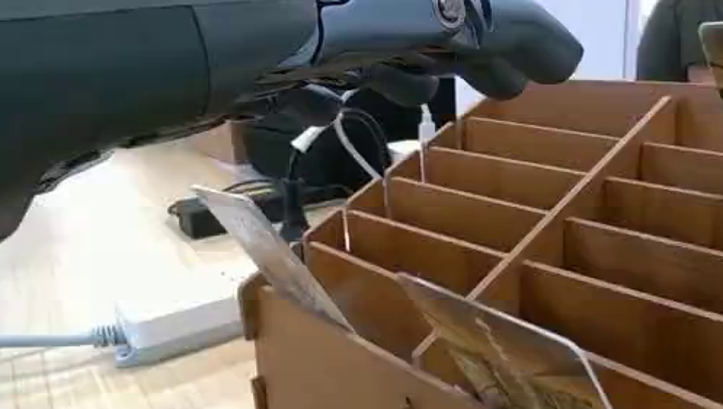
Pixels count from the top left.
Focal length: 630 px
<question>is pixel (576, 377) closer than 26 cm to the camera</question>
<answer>yes</answer>
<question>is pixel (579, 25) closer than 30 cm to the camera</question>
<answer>no</answer>
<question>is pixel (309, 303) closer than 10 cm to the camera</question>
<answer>no</answer>
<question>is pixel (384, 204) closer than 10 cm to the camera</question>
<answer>no</answer>
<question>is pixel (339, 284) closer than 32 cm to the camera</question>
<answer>yes</answer>
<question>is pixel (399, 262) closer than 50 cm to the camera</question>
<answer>yes</answer>
